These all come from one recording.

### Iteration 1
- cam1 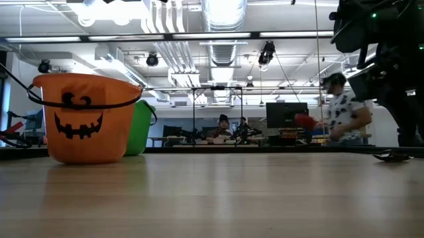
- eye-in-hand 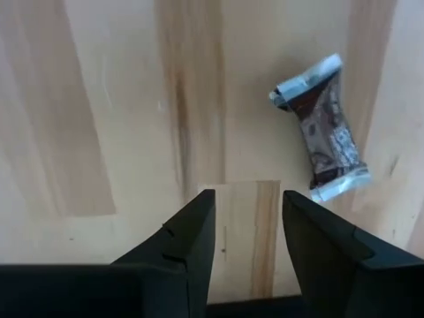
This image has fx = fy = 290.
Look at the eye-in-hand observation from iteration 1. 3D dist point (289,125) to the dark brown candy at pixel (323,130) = 18 mm

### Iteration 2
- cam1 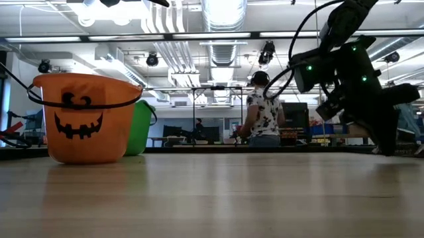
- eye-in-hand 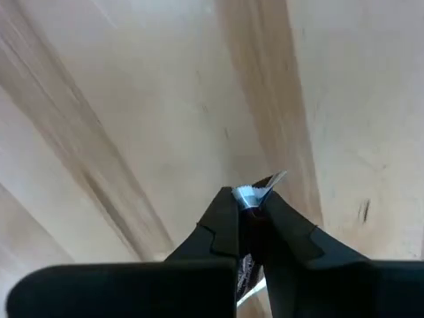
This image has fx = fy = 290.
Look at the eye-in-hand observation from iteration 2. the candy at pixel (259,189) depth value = 102 mm
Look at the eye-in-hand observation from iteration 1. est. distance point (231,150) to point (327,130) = 45 mm

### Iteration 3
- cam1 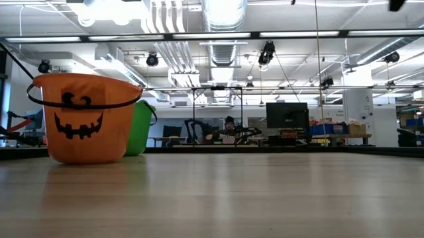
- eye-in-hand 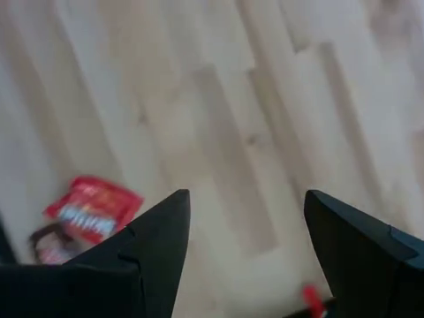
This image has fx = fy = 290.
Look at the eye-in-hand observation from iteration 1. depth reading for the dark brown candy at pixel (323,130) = 122 mm
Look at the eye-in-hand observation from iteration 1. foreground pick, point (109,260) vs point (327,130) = Point (327,130)
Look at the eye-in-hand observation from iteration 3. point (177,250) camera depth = 88 mm
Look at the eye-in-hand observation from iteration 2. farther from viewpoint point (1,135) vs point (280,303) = Point (1,135)
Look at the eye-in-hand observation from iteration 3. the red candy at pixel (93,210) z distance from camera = 306 mm
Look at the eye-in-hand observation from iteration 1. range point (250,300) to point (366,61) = 162 mm
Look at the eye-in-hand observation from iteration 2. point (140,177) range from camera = 123 mm
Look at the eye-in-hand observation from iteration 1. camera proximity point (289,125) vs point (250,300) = Point (289,125)
